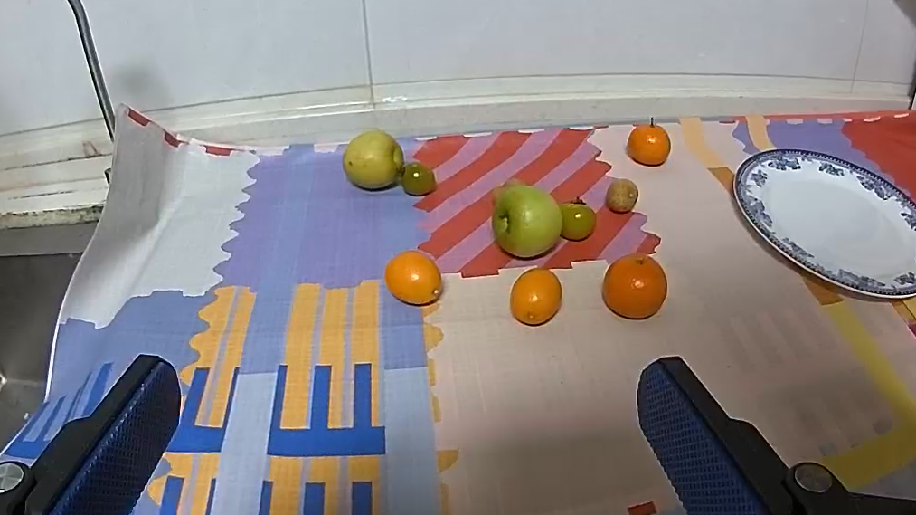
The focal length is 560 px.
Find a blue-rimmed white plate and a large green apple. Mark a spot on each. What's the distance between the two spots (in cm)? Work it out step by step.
Blue-rimmed white plate: at (829, 214), depth ≈ 39.2 cm
Large green apple: at (528, 214), depth ≈ 36.4 cm
Offset in the image plane ≈ 29.5 cm
Depth offset = 39.2 - 36.4 = 2.8 cm
Distance = √(offset in the image plane² + depth offset²) = √(29.5² + 2.8²) = 29.6 cm
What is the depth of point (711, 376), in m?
0.280
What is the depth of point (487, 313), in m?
0.342
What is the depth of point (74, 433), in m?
0.073
